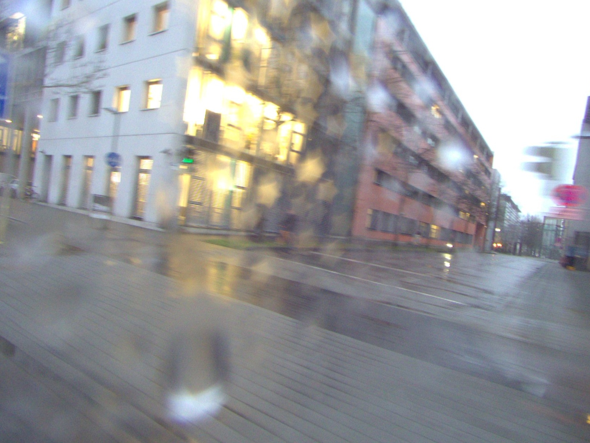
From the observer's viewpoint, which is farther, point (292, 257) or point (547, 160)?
point (292, 257)

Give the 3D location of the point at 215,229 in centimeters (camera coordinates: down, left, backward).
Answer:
(41, 394, -1837)

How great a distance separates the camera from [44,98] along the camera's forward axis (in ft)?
82.3

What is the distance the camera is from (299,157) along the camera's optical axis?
23.7 meters

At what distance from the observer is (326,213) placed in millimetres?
26637

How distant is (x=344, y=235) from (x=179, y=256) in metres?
20.0

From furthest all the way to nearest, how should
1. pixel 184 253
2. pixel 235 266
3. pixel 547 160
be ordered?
pixel 184 253, pixel 235 266, pixel 547 160

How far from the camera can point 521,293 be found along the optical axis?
38.9 feet

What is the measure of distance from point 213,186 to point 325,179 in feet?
33.1

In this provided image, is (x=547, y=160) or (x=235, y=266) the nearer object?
(x=547, y=160)

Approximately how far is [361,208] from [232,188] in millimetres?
14740

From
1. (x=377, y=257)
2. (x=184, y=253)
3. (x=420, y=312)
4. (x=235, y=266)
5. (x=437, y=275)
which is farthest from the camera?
(x=377, y=257)

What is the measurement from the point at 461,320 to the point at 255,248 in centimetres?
853

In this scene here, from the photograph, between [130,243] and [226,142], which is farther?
[226,142]

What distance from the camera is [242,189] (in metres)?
19.6

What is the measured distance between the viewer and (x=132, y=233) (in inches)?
558

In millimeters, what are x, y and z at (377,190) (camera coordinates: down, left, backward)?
(-2695, -7527, -33061)

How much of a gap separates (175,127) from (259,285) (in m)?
11.0

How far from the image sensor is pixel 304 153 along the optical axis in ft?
78.3

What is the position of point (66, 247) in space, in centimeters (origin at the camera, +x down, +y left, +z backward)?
(62, 556, -909)

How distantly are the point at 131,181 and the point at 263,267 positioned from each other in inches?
434

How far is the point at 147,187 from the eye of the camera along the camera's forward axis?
57.2ft

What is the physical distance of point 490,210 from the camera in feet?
129
